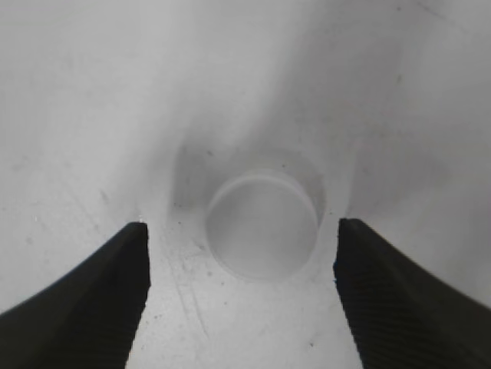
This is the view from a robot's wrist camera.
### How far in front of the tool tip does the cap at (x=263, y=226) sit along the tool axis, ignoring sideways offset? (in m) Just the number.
0.016

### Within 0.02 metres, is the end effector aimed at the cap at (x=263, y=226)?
yes

